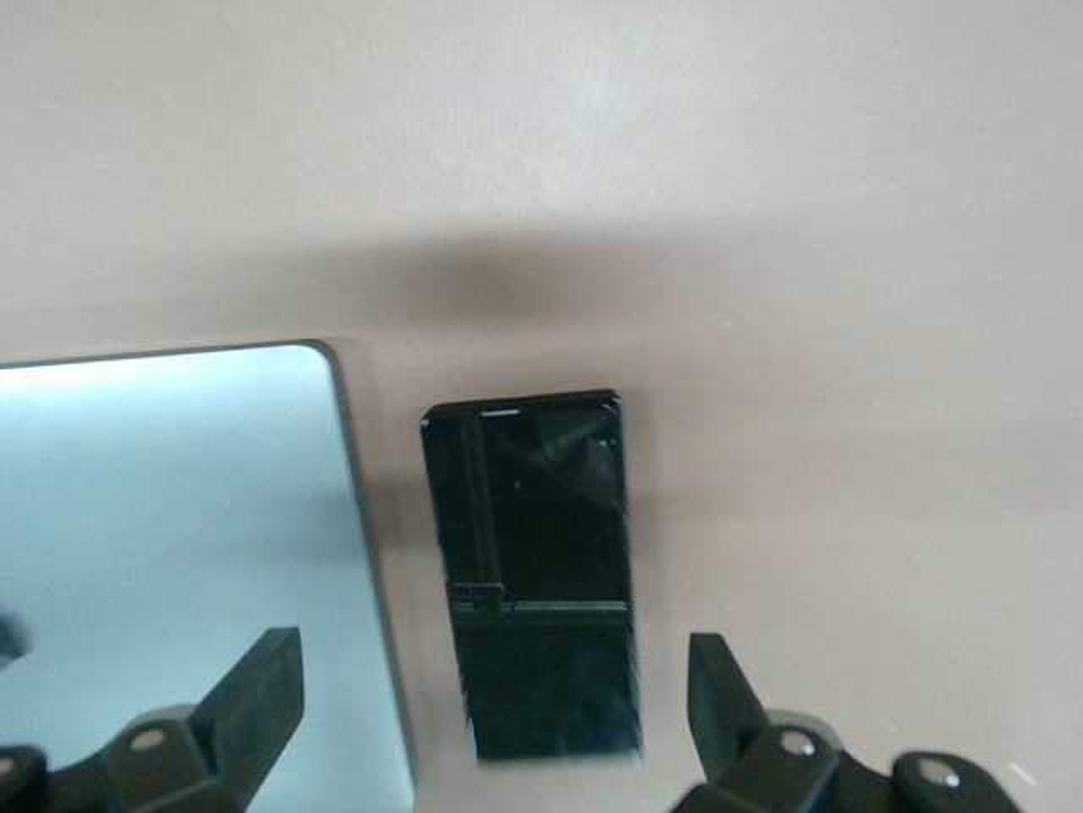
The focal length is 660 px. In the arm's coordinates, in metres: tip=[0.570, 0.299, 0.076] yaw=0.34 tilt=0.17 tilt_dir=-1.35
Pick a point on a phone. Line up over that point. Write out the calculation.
Phone: at (535, 569)
Spot straight below the gripper: (516, 524)
Offset right in the image ≈ 0.006 m
Offset up in the image ≈ -0.019 m
Image right, in the arm's axes = (cos(yaw), sin(yaw)) = (cos(0.34), sin(0.34)) = (0.943, 0.333)
Image up, in the arm's axes = (-sin(yaw), cos(yaw)) = (-0.333, 0.943)
Move = offset right × image right + offset up × image up = 0.006 × (0.943, 0.333) + (-0.019) × (-0.333, 0.943) = (0.012, -0.016) m
Target = tip + move = (0.570, 0.299) + (0.012, -0.016) = (0.582, 0.283) m
Length of the move = √(0.012² + (-0.016)²) = 0.02000 m
Lined up before moving (within 0.02 m)? 0.02000 ≥ 0.02, so no
